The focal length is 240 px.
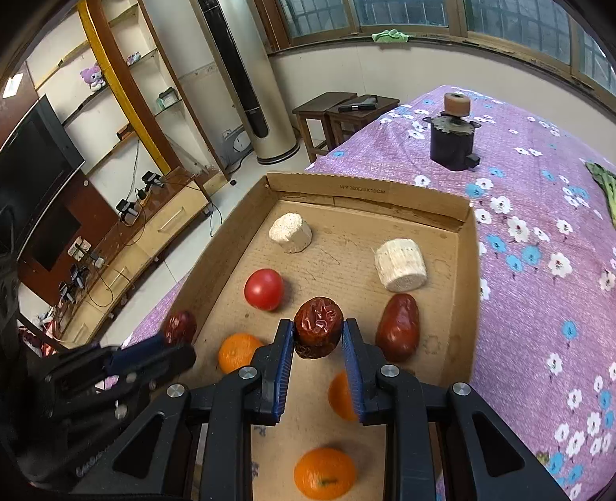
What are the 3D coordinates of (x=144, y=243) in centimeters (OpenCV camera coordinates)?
(-108.1, -6.1, 134.2)

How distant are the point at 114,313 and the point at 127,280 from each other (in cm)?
32.6

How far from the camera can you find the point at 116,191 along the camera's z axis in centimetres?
136.3

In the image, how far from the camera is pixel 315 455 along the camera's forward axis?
9.9 cm

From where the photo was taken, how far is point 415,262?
0.504 ft

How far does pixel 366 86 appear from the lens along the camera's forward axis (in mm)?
1216

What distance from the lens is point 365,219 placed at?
22.4cm

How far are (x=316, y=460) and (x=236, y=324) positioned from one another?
12.1 cm

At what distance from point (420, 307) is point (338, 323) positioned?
0.083 metres

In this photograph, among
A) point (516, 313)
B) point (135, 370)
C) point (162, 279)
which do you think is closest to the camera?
point (135, 370)

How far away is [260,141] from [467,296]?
1888 millimetres

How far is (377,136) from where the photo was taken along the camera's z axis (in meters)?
0.311

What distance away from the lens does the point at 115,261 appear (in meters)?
1.202

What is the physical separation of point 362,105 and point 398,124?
3.117 feet

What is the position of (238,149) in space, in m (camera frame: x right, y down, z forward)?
(-0.616, -0.901, 1.963)

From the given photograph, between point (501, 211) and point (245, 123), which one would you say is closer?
point (501, 211)

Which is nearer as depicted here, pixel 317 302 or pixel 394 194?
pixel 317 302

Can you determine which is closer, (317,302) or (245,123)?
(317,302)

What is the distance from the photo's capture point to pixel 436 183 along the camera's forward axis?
0.760 feet

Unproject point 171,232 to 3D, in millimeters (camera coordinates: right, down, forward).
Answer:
(-932, -131, 1468)

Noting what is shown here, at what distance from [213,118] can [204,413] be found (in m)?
2.065

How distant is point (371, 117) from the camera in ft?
3.498

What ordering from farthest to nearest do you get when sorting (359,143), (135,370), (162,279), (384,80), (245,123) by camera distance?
(245,123) → (162,279) → (384,80) → (359,143) → (135,370)
